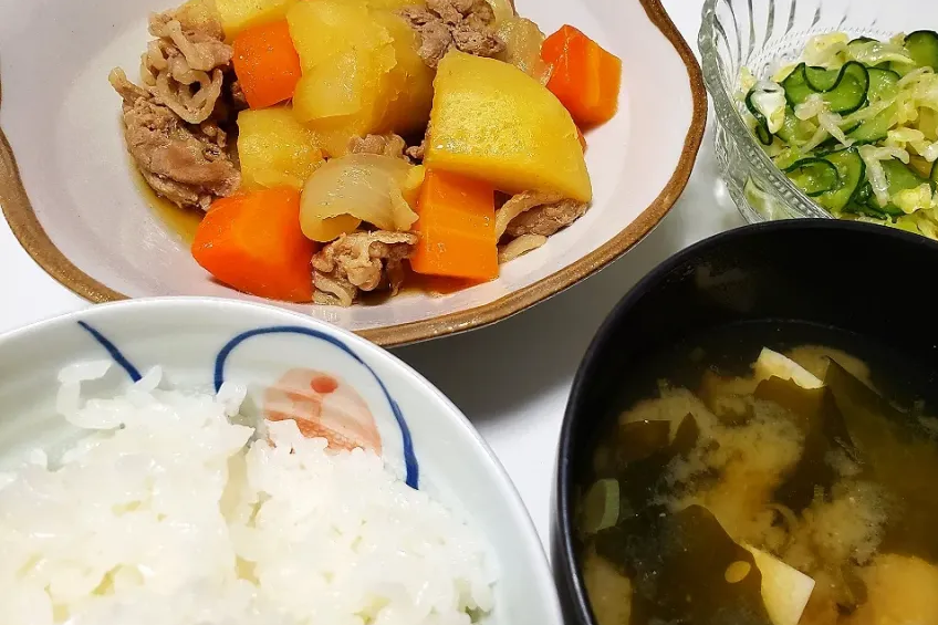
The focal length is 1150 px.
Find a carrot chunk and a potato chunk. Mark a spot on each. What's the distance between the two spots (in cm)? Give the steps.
Carrot chunk: pixel (257, 245), depth ≈ 28.7 cm
Potato chunk: pixel (504, 129), depth ≈ 29.9 cm
Difference across the image ≈ 6.9 cm
Depth difference = 29.9 − 28.7 = 1.2 cm
Distance = √(difference across the image² + depth difference²) = √(6.9² + 1.2²) = 7.0 cm
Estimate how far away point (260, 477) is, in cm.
24.3
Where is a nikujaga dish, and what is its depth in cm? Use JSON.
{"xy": [367, 121], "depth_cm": 31.1}
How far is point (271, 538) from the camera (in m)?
0.238
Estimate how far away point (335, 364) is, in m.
0.238
